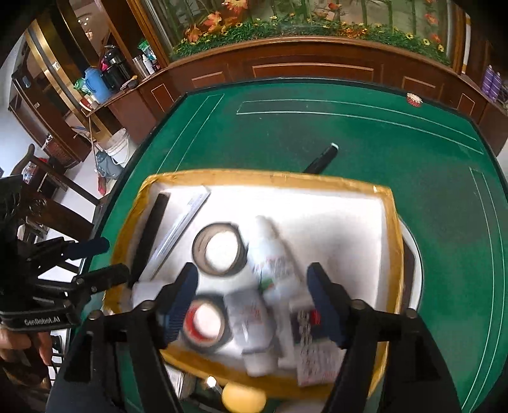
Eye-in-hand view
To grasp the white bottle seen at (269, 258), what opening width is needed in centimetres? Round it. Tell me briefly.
roughly 3 cm
